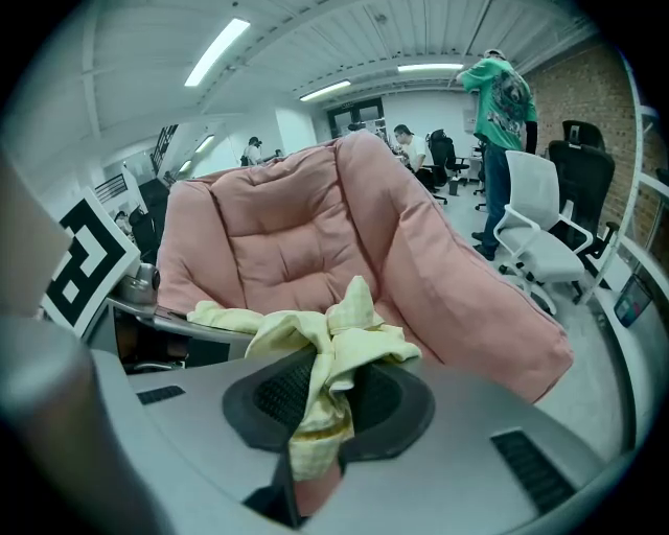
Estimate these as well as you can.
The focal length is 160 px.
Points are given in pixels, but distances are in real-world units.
Measured point to point, pixel [299, 148] and pixel [396, 158] are 4.081 meters apart.
Pixel [420, 176] is at a depth of 1.867 meters.
The range from the camera to pixel [396, 158] is 0.345 meters.
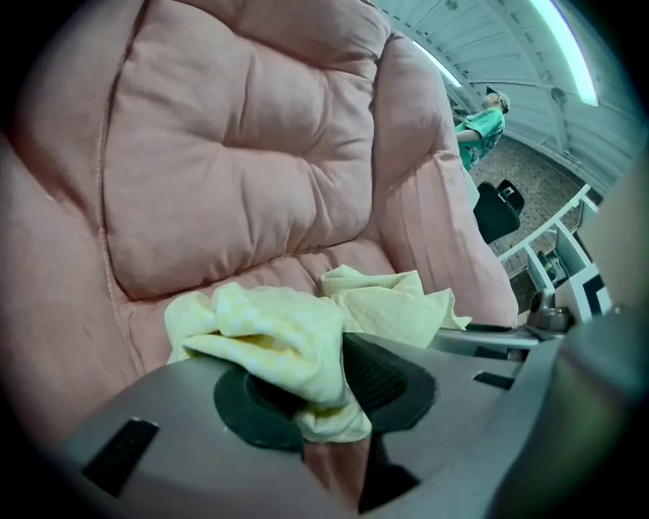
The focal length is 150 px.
Measured point to point, pixel [385, 158] and pixel [225, 160] are 0.239 meters apart.
Pixel [385, 158] is at a depth of 0.225 meters.
The range from the camera to pixel [461, 215] is 0.199 meters.
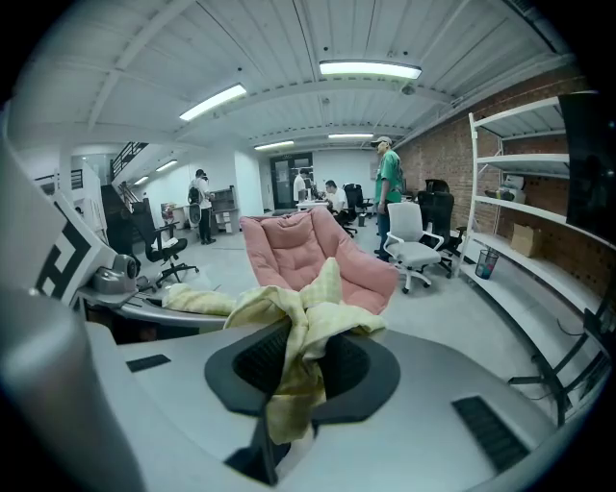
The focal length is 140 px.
Measured point to point, pixel [232, 246] and pixel [409, 171] are 5.013 meters apart.
Pixel [399, 226] is at a depth of 1.440 meters.
The range from the camera to pixel [188, 178] is 3.721 meters.
